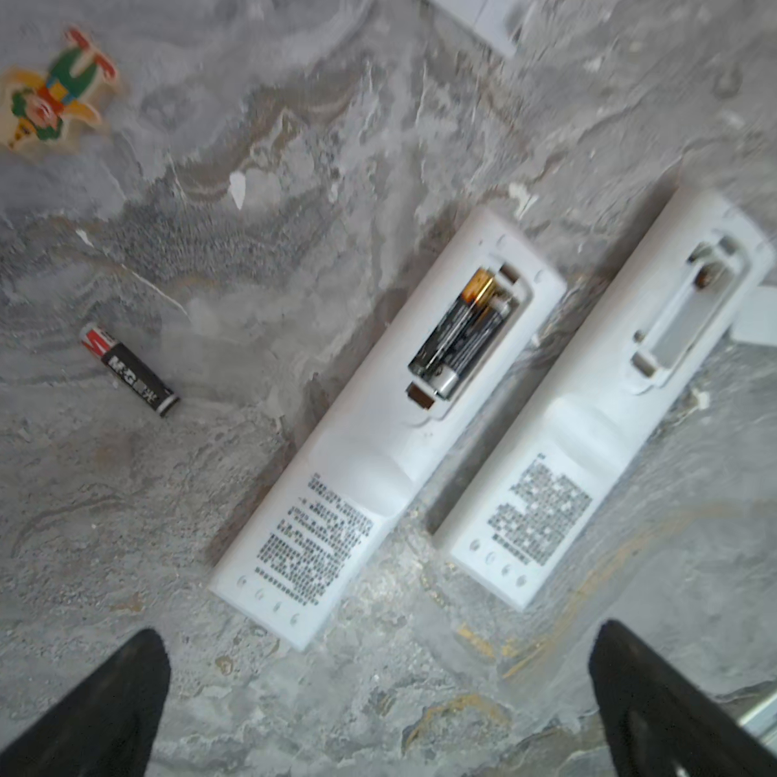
**Someone meant to say 'the left one' of the battery seen at column 107, row 349 and the long white plastic remote control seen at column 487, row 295, as the camera sees them, but said 'the right one' by mistake. Which did they intend, the battery seen at column 107, row 349 or the long white plastic remote control?**
the battery

**If the long white plastic remote control is struck on the side facing away from the battery seen at column 107, row 349, which way does it get knocked from the camera's view, right or left?**
left

